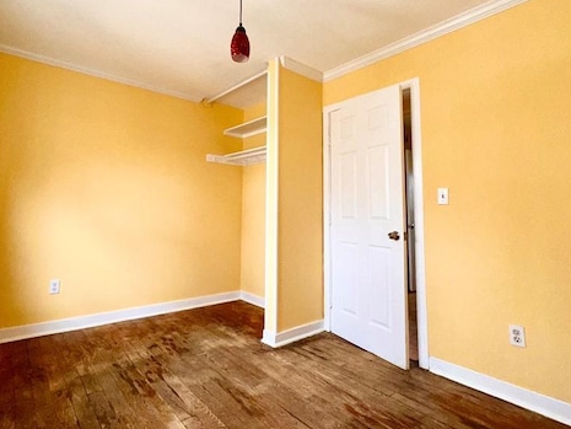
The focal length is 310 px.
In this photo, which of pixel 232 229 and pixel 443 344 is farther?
pixel 232 229

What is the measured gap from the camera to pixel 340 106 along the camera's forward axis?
9.40 ft

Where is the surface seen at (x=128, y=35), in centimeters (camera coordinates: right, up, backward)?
(-121, 138, -217)

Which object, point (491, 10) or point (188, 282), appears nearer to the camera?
point (491, 10)

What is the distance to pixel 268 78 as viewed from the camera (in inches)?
107

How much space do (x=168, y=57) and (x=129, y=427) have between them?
262cm

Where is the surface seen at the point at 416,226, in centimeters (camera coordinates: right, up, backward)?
(95, -7, -246)

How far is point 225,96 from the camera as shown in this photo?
137 inches

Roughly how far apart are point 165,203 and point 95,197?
70 cm

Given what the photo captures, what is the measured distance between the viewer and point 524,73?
6.50 ft

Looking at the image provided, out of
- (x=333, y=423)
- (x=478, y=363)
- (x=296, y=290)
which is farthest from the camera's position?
(x=296, y=290)

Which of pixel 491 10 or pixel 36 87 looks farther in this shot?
pixel 36 87

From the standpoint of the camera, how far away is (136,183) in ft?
9.98

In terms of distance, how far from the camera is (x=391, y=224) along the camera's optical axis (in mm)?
2512

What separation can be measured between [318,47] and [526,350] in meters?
2.44

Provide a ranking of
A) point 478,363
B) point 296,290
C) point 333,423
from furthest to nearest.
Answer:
1. point 296,290
2. point 478,363
3. point 333,423

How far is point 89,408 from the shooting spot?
5.55 ft

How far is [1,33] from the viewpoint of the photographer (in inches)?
81.1

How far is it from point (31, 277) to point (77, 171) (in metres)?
0.97

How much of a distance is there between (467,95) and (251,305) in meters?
2.91

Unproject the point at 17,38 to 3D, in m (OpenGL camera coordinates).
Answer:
(-2.12, 1.39, -2.14)

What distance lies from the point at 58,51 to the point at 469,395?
12.8 feet

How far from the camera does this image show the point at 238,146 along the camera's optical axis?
401 centimetres
